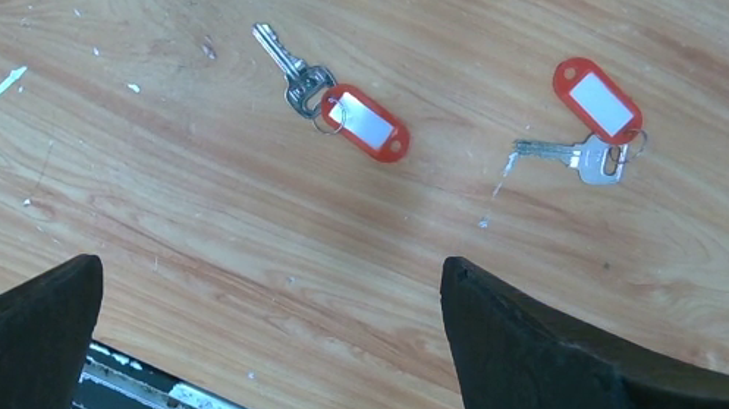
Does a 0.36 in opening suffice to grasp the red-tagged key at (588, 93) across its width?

No

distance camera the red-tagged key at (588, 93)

About 268 mm

